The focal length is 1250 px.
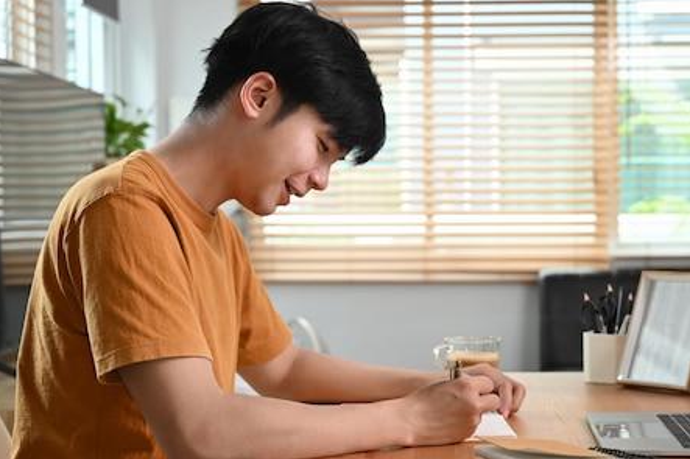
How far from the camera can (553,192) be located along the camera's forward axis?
213 inches

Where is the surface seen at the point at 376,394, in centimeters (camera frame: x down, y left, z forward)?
(27, -5, 203)

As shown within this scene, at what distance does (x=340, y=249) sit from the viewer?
5.45 meters

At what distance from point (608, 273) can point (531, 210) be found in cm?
48

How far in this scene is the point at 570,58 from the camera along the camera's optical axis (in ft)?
17.8

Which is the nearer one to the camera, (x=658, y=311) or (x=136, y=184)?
(x=136, y=184)

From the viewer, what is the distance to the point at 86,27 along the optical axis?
15.6ft

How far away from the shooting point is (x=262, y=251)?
548 cm

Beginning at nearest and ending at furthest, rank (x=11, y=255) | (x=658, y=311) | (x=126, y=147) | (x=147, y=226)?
1. (x=147, y=226)
2. (x=658, y=311)
3. (x=11, y=255)
4. (x=126, y=147)

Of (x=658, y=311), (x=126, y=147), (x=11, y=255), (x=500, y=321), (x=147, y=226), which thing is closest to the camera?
(x=147, y=226)

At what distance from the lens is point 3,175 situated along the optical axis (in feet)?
10.5

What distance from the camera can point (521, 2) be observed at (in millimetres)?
5389

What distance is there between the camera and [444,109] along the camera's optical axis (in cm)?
547

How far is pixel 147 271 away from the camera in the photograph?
58.4 inches

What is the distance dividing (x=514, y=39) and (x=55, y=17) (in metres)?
2.10

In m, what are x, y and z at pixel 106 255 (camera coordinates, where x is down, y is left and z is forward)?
(0.03, 0.28, 1.49)

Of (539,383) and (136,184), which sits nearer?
(136,184)

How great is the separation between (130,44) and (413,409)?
3.80m

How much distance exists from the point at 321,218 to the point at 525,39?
1184 millimetres

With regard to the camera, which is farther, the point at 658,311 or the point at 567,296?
the point at 567,296

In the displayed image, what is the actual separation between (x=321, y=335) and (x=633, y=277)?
1348 millimetres

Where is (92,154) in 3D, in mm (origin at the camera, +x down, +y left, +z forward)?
(-233, 788, 3929)

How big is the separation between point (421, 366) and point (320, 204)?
2.74 ft
